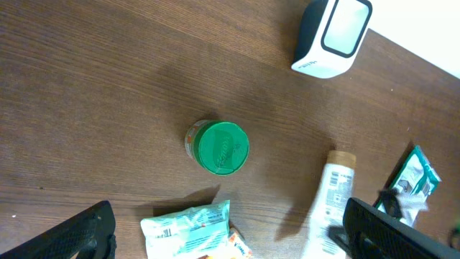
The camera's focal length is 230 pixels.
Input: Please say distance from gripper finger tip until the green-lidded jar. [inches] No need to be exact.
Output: 7 inches
